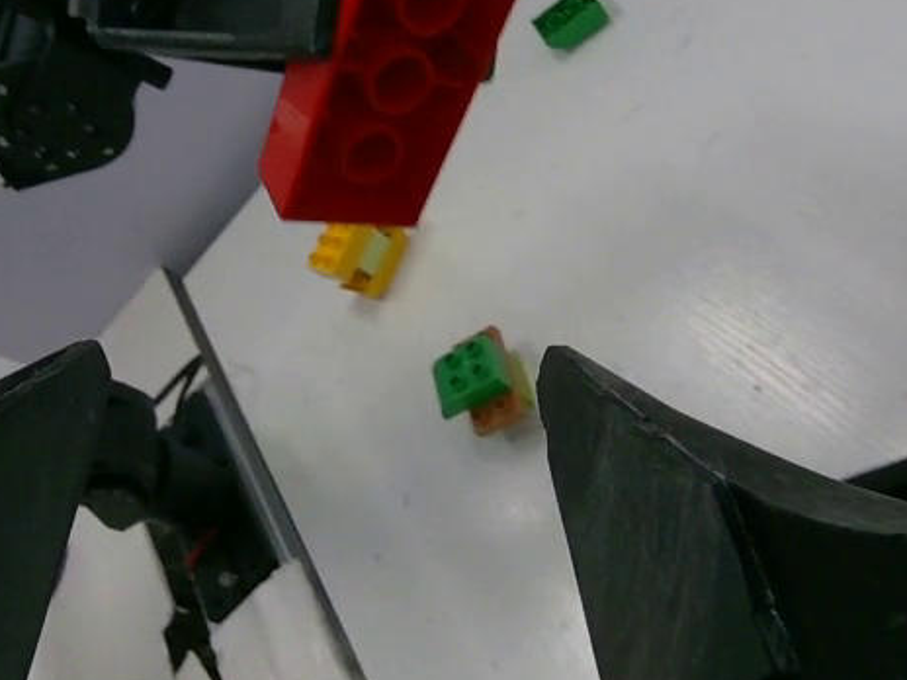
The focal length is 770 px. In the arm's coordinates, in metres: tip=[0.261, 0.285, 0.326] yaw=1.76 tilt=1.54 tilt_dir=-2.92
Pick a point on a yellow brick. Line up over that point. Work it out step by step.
Yellow brick: pixel (350, 255)
Spot straight below the gripper: (781, 632)
Gap right in the image ≈ -0.202 m
Gap up in the image ≈ 0.275 m
Image right, in the arm's axes = (cos(yaw), sin(yaw)) = (cos(1.76), sin(1.76)) = (-0.188, 0.982)
Image up, in the arm's axes = (-sin(yaw), cos(yaw)) = (-0.982, -0.188)
Move = gap right × image right + gap up × image up = -0.202 × (-0.188, 0.982) + 0.275 × (-0.982, -0.188) = (-0.232, -0.250) m
New position = tip + move = (0.261, 0.285) + (-0.232, -0.250) = (0.029, 0.035) m
Length of the move = √((-0.232)² + (-0.250)²) = 0.341 m
Lined up before the move (within 0.02 m)? 0.341 ≥ 0.02, so no
